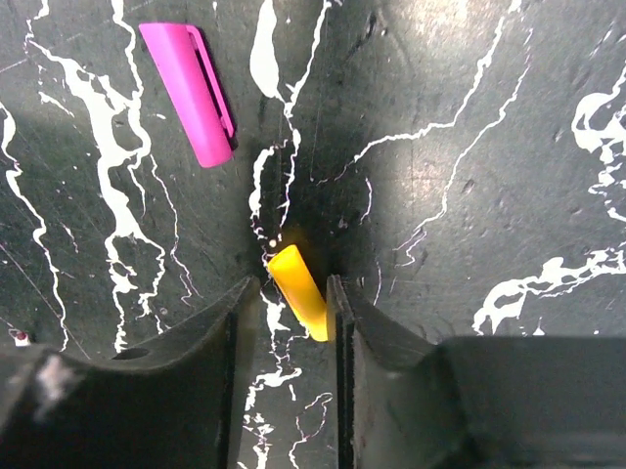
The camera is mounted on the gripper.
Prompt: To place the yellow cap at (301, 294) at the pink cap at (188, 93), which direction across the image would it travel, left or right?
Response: Left

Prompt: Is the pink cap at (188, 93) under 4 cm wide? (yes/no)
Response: Yes

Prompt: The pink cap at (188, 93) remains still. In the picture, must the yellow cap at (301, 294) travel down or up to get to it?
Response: Up

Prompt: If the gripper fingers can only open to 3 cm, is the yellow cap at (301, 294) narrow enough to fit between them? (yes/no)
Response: Yes

